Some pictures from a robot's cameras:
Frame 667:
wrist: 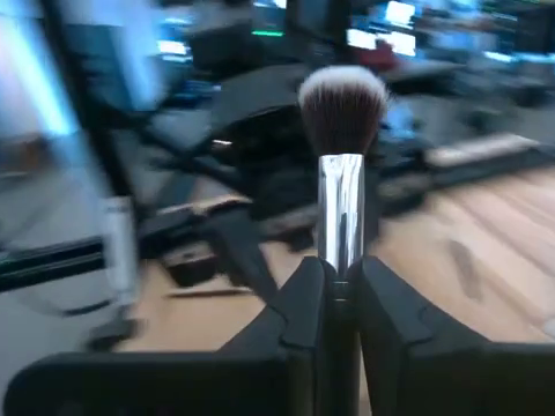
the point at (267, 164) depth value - 234 mm
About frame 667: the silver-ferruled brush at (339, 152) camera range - 104 mm
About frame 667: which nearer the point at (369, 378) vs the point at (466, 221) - the point at (369, 378)
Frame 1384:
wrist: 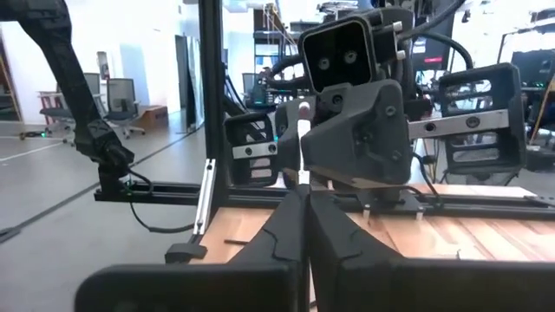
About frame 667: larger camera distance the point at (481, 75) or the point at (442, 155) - the point at (481, 75)
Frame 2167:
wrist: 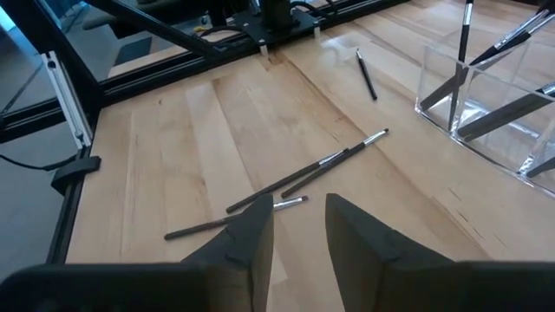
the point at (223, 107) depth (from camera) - 409 mm
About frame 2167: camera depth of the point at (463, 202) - 234 mm
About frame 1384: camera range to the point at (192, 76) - 5190 mm
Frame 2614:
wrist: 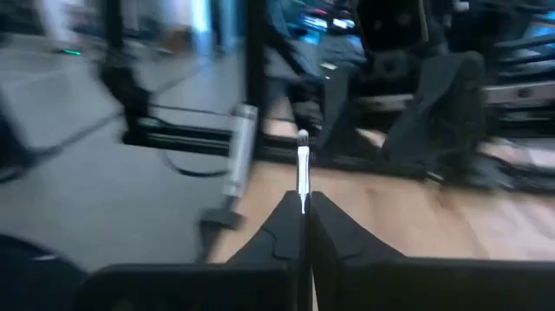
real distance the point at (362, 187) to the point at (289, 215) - 403 mm
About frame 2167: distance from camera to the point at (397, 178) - 264 mm
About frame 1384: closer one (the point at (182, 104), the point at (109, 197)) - the point at (109, 197)
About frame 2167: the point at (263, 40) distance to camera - 493 mm
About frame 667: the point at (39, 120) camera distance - 4676 mm
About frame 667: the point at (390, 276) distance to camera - 89 mm
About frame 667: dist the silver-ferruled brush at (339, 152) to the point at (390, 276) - 37 mm
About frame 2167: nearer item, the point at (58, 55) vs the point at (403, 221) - the point at (403, 221)
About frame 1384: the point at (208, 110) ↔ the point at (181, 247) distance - 253 mm
